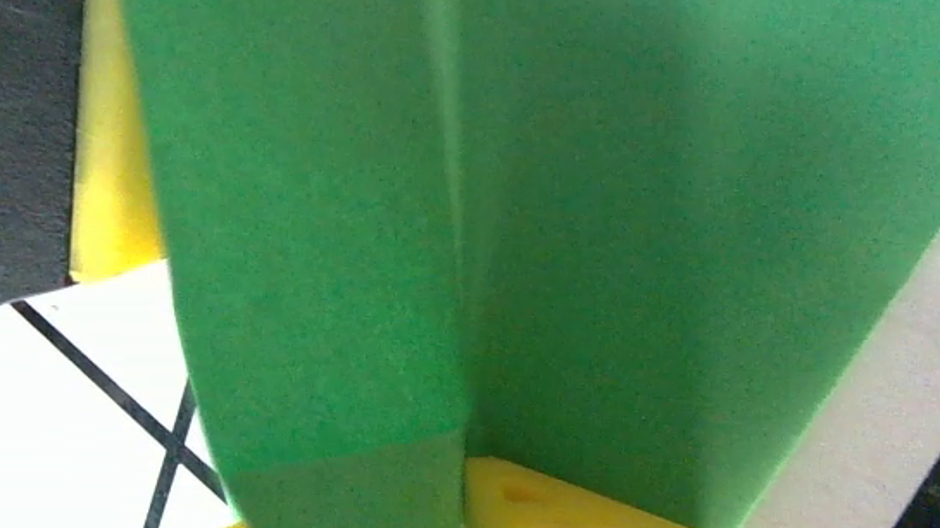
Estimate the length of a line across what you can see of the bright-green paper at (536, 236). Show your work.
Physical size: about 8.2 cm
Edge pixels: (168, 236), (930, 236)
Size in pixels = 930 - 168 = 762 px
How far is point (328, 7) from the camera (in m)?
0.095
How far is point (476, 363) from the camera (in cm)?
9.1
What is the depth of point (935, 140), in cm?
6.5
